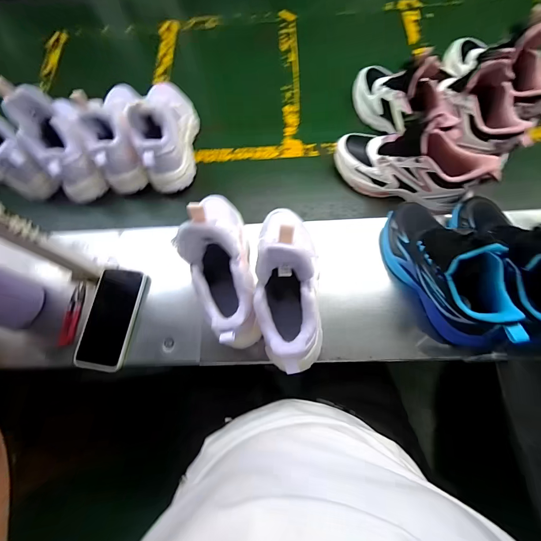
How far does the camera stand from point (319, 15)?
75.8 cm

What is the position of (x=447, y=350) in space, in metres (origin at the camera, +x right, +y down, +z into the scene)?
(0.256, 0.116, 0.425)

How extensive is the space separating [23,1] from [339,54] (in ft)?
3.11

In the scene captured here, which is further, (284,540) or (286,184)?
(286,184)

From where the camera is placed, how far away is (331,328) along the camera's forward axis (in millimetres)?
460

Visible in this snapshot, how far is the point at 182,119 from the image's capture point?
59.3 centimetres

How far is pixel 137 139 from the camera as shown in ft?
1.69

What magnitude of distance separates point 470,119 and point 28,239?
0.69 m

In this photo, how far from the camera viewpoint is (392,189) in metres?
0.52

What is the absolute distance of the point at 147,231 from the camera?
0.58 metres

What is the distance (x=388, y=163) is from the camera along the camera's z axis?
494 mm

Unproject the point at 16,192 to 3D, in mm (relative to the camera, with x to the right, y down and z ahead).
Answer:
(-537, -165, 624)

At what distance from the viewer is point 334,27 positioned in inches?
29.82

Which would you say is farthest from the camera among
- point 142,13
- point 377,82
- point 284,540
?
point 142,13

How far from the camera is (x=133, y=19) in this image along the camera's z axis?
1.06 meters

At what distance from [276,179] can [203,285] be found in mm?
302

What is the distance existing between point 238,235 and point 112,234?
261mm

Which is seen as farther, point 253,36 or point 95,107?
point 253,36

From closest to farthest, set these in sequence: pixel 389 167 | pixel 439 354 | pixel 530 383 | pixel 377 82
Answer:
pixel 439 354, pixel 389 167, pixel 377 82, pixel 530 383

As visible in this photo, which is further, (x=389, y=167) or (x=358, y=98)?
(x=358, y=98)

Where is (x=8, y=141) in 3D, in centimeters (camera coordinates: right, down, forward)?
(-46.6, -23.0, 52.4)

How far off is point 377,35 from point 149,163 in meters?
0.66

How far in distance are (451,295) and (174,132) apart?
516mm
